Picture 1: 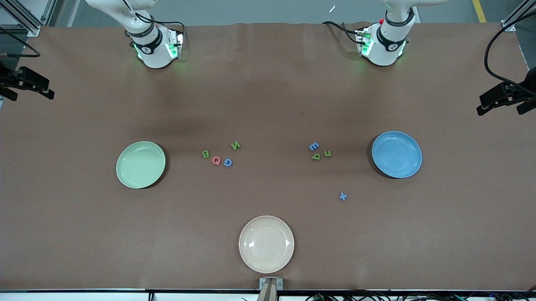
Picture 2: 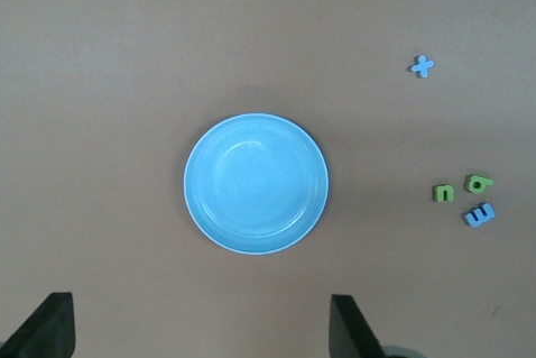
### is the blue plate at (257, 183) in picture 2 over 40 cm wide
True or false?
false

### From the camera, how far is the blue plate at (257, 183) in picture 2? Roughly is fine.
It's roughly 62 cm from the lens.

